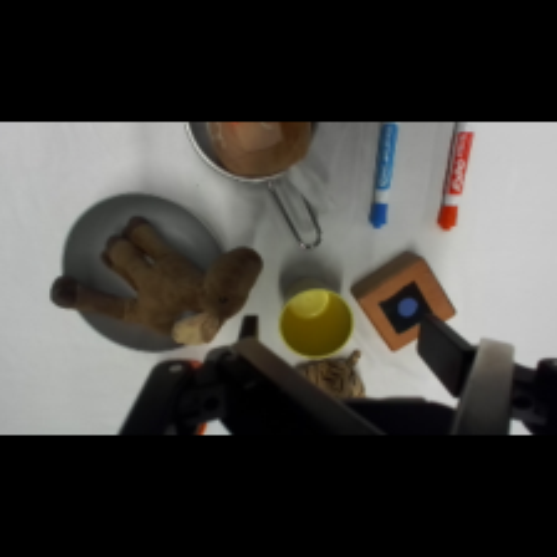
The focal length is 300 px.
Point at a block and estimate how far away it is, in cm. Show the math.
Location: (396, 297)
Opposite edges: (372, 320), (437, 279)
Apparent size = √((437 - 372)² + (320 - 279)²) = 77 px
Actual size ≈ 8.9 cm
Distance from the camera = focal length · actual size / apparent size = 300 · 8.9 / 77 = 34.7 cm
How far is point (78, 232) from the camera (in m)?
0.343
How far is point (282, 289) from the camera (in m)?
0.394
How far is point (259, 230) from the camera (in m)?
0.373
